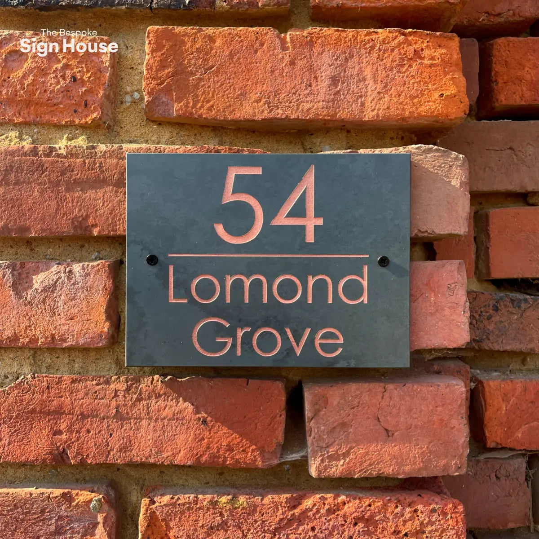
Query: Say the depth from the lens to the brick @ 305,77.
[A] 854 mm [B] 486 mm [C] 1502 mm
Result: B
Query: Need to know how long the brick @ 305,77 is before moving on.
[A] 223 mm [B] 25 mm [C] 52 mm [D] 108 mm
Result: A
